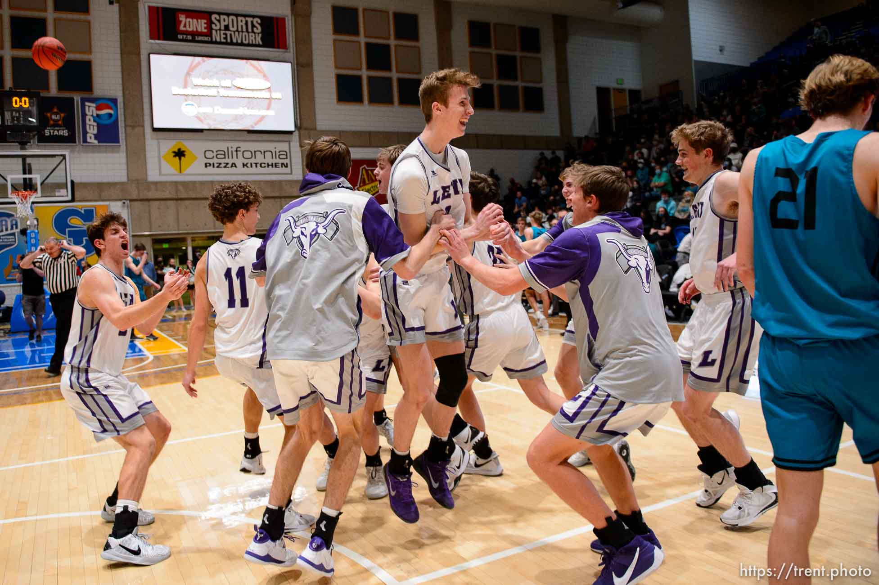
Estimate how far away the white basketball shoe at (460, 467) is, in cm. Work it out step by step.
Opposite edges: (464, 449), (451, 491)
Real size across the view ≈ 28.3 cm
Size in pixels = √((464 − 451)² + (491 − 449)²) = 44 px
Focal length ≈ 670 px
Depth = focal length × real size ÷ size in pixels = 670 × 28.3 ÷ 44 = 430.9 cm
